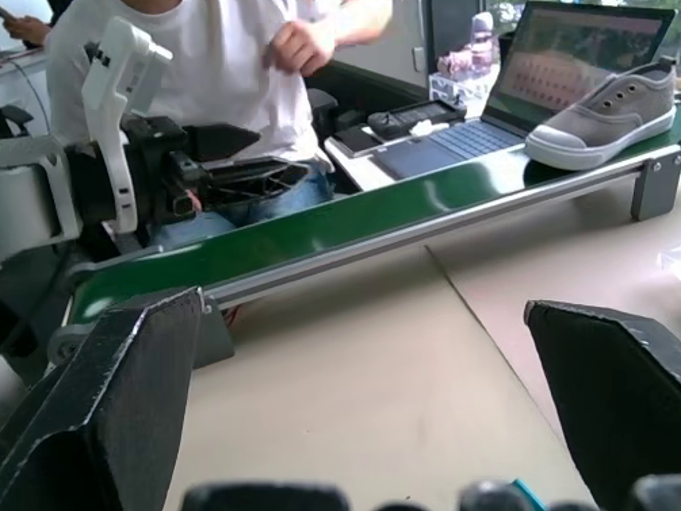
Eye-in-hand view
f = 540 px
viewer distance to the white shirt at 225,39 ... 0.88m
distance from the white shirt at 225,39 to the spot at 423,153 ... 0.40m
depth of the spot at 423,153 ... 1.01m
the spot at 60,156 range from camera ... 0.30m
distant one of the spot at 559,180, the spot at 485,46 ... The spot at 485,46
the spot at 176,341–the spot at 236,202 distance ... 0.32m
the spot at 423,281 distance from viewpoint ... 0.48m
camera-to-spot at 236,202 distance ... 0.39m
